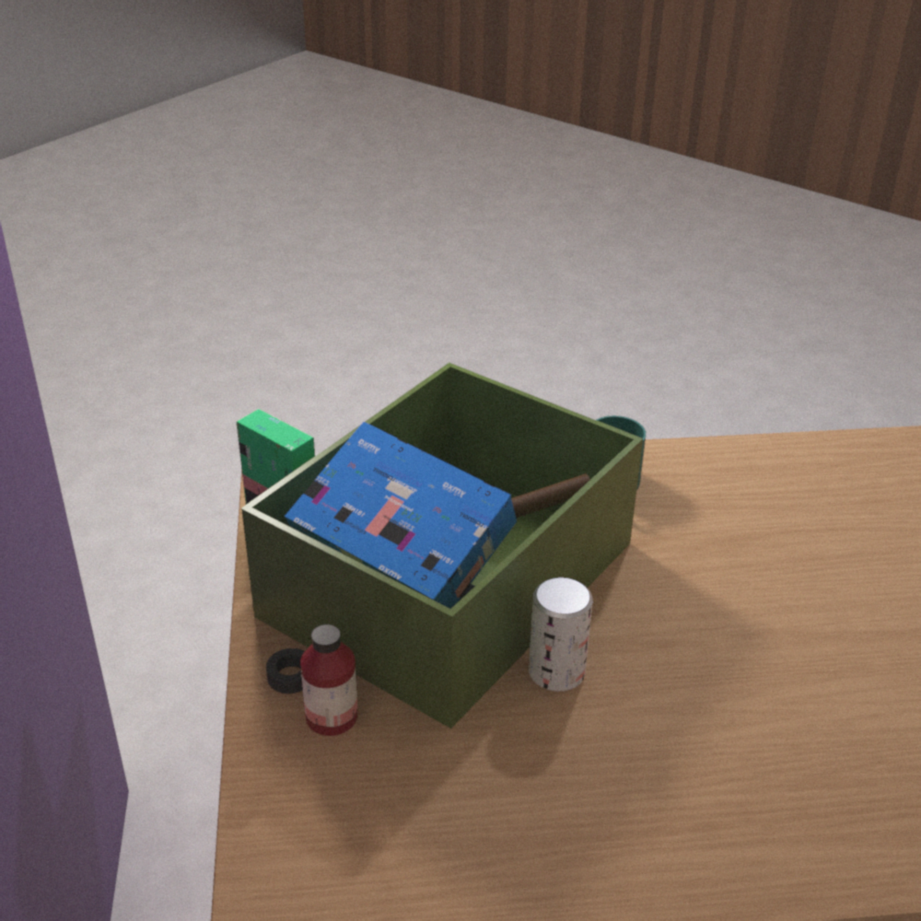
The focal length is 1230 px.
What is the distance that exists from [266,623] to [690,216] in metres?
3.00

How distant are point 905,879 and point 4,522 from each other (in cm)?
108.2

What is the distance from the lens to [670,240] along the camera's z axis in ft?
13.10

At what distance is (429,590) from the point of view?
52.73 inches

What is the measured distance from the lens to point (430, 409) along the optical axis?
1.66 meters

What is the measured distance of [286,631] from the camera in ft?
4.86

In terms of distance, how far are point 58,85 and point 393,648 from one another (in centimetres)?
382.5

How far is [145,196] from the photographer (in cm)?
422.2

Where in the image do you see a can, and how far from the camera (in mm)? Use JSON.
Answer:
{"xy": [560, 634], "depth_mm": 1360}

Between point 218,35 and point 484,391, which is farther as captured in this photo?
point 218,35

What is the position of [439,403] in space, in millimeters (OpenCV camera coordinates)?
(-28, -77, 1679)

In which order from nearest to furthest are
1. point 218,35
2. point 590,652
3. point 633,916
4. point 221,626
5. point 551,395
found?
point 633,916
point 590,652
point 221,626
point 551,395
point 218,35

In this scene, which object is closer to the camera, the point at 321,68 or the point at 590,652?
the point at 590,652

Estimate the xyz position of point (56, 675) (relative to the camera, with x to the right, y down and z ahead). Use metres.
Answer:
(-0.559, 0.298, 1.708)

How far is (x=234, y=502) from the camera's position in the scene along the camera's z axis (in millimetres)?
2859

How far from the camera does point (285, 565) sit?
1.41m

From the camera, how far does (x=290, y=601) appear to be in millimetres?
1445

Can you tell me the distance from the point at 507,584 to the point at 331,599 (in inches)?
7.95
